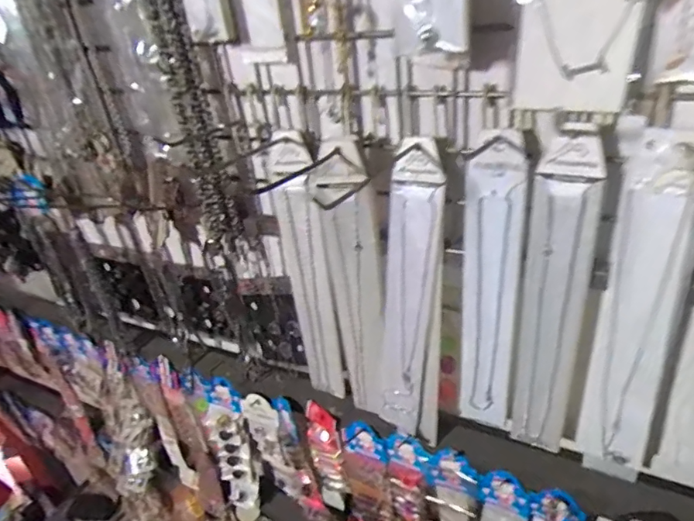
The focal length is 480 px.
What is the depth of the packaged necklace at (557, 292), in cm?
35.3
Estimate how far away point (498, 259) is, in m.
0.36
